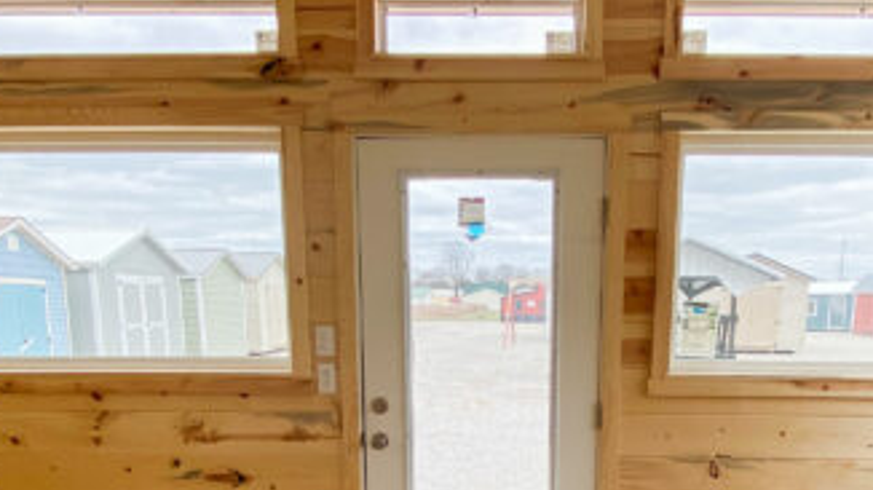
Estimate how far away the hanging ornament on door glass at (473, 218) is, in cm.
177.1
